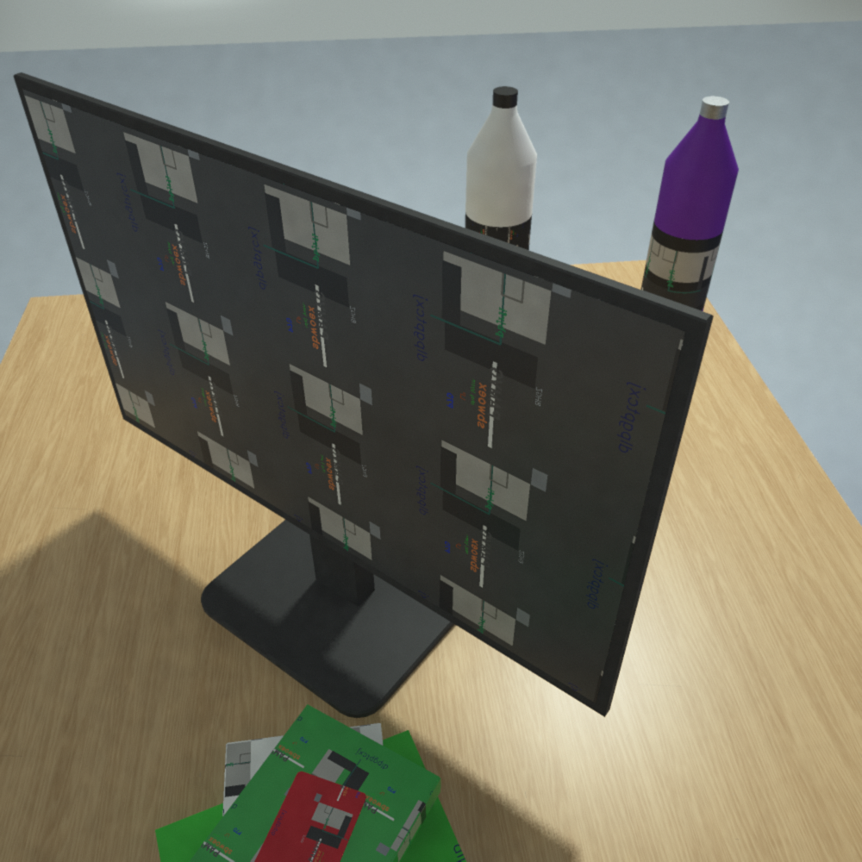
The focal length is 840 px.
the monitor at (377, 403) further than 1000 mm from cam
Return JSON.
Answer:
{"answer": false}
What distance separates the bottle at (692, 209) from the camera? Report lengths in millimeters. Roughly is fine. Return JSON.
Answer:
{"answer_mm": 1020}
From the camera's point of view, is point (53, 68) more than 6400 mm away? Return JSON.
Answer:
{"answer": false}
depth check: point (606, 376) beyond point (152, 843)? Return JSON.
Answer:
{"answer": false}
Give the depth of point (328, 188) relative to the camera. Report lengths in millimeters. Roughly is fine. Return JSON.
Answer:
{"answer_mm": 500}
